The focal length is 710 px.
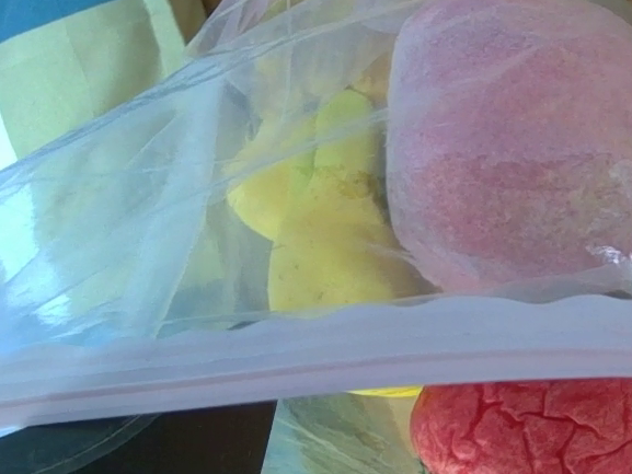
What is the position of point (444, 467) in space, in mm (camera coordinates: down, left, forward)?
(57, -32, 171)

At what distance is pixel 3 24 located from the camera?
0.48m

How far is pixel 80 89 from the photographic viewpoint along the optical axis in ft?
1.56

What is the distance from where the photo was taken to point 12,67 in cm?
49.1

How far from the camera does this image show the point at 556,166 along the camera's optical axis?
14.0 centimetres

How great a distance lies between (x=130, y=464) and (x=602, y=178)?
10.1cm

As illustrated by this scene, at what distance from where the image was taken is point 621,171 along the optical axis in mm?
137

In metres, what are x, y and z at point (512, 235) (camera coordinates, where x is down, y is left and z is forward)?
(0.000, -0.041, 0.143)

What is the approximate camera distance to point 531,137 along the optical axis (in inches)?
5.69

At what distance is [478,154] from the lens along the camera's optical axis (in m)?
0.15

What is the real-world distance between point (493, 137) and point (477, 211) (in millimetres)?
17

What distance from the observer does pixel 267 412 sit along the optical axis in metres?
0.14

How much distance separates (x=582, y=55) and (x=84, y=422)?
0.404 ft

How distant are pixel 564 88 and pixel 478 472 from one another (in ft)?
0.30

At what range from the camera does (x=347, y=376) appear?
9.9 centimetres

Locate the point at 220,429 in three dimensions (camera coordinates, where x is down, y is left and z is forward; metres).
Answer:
(0.031, 0.015, 0.117)

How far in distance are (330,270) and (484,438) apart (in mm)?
55

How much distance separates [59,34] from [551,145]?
39.0cm
